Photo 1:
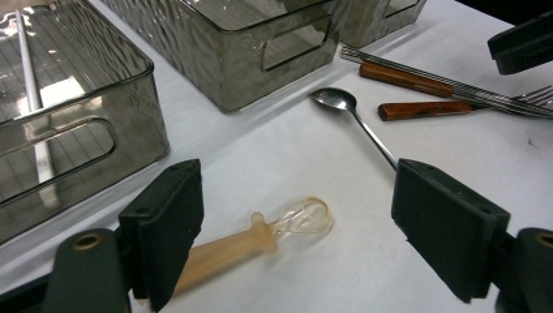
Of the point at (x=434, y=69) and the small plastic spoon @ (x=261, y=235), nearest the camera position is the small plastic spoon @ (x=261, y=235).
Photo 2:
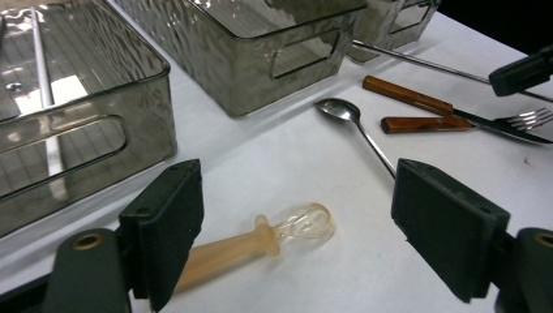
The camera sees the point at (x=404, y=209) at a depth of 94 mm.
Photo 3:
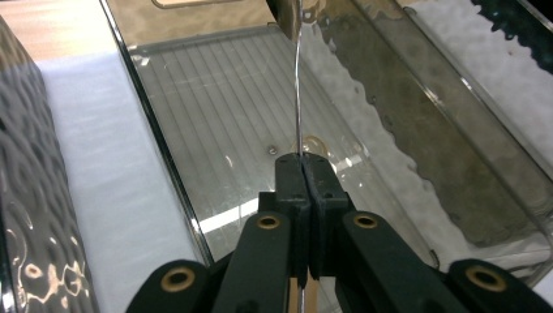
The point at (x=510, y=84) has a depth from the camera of 286 mm.
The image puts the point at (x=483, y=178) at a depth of 155 mm.
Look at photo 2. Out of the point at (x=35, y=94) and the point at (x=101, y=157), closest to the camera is the point at (x=101, y=157).
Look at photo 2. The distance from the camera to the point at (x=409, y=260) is 194 mm.
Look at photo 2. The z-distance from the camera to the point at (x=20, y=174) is 183 mm.
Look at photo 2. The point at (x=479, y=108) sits 326 mm from the camera.
